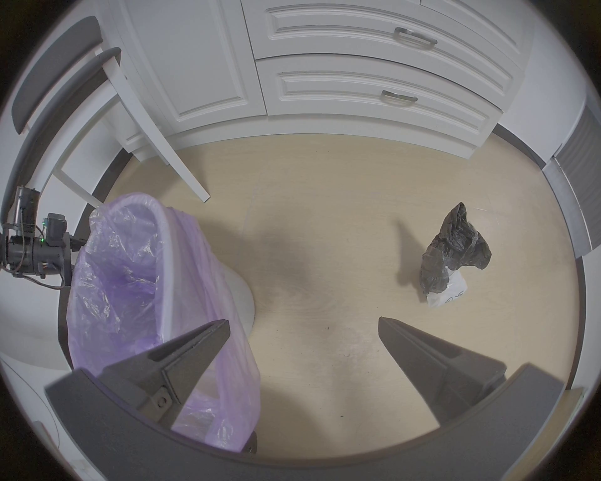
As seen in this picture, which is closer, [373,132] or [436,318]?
[436,318]

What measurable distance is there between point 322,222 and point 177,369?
352 mm

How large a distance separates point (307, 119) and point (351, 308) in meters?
0.56

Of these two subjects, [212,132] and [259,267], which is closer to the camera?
[259,267]

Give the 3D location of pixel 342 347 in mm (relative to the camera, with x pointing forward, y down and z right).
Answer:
(265, 198, 78)

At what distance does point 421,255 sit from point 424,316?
0.14 m

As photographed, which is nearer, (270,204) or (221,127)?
(270,204)

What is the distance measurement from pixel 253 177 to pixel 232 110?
0.853 feet

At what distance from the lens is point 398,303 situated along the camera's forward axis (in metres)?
0.28

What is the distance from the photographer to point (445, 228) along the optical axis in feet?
0.67

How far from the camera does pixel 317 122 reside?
1.519ft

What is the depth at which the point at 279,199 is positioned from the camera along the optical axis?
1.324 feet

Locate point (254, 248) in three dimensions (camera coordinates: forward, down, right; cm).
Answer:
(35.9, 1.7, -10.4)

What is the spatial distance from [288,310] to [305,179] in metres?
0.33

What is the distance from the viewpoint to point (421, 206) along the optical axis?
36.6 centimetres

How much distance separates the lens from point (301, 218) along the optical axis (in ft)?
1.24

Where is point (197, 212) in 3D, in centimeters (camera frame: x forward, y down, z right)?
(41.3, -8.0, -29.5)

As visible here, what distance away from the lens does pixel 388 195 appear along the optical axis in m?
0.39

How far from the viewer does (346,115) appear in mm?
424

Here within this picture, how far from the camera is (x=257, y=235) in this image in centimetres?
37.1

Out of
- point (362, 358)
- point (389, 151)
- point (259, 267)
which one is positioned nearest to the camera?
point (362, 358)

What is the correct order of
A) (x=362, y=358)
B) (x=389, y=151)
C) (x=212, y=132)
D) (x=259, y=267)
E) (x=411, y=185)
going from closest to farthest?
(x=362, y=358) < (x=259, y=267) < (x=411, y=185) < (x=389, y=151) < (x=212, y=132)

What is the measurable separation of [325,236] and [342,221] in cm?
5.7
